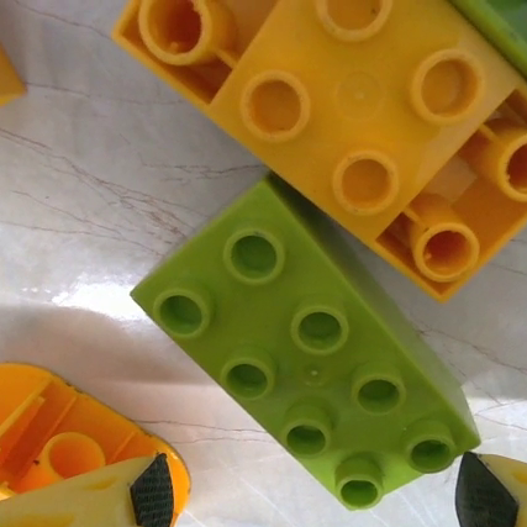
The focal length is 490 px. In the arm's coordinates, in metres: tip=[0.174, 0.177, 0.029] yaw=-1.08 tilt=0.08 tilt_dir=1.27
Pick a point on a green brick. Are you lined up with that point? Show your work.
Green brick: pixel (311, 370)
Where the gripper would land: (313, 470)
Gap right in the image ≈ -0.001 m
Gap up in the image ≈ 0.023 m
Image right, in the arm's axes = (cos(yaw), sin(yaw)) = (cos(-1.08), sin(-1.08)) = (0.471, -0.882)
Image up, in the arm's axes = (-sin(yaw), cos(yaw)) = (0.882, 0.471)
Move = gap right · image right + gap up · image up = -0.001 · (0.471, -0.882) + 0.023 · (0.882, 0.471) = (0.020, 0.012) m
Goal = tip + move = (0.174, 0.177) + (0.020, 0.012) = (0.194, 0.189) m
Length of the move = √(0.020² + 0.012²) = 0.023 m
Lined up (within 0.02 m)? 0.023 ≥ 0.02, so no
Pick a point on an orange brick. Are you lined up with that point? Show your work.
Orange brick: pixel (359, 124)
Where the gripper would land: (313, 470)
Gap right in the image ≈ 0.007 m
Gap up in the image ≈ 0.064 m
Image right, in the arm's axes = (cos(yaw), sin(yaw)) = (cos(-1.08), sin(-1.08)) = (0.471, -0.882)
Image up, in the arm's axes = (-sin(yaw), cos(yaw)) = (0.882, 0.471)
Move = gap right · image right + gap up · image up = 0.007 · (0.471, -0.882) + 0.064 · (0.882, 0.471) = (0.060, 0.024) m
Goal = tip + move = (0.174, 0.177) + (0.060, 0.024) = (0.234, 0.201) m
Length of the move = √(0.060² + 0.024²) = 0.065 m
Lined up (within 0.02 m)? 0.065 ≥ 0.02, so no
